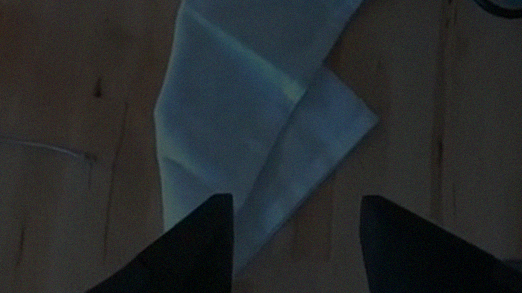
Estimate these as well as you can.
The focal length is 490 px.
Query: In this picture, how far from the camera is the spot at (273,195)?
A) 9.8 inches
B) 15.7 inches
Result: B)
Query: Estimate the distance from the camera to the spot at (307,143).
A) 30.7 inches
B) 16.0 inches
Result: B)
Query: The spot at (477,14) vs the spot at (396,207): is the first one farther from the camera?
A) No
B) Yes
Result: B)
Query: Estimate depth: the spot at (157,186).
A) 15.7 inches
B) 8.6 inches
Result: A)
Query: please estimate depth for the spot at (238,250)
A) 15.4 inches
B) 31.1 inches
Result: A)
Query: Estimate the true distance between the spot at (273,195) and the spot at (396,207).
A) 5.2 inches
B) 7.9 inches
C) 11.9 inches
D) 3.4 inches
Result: C)
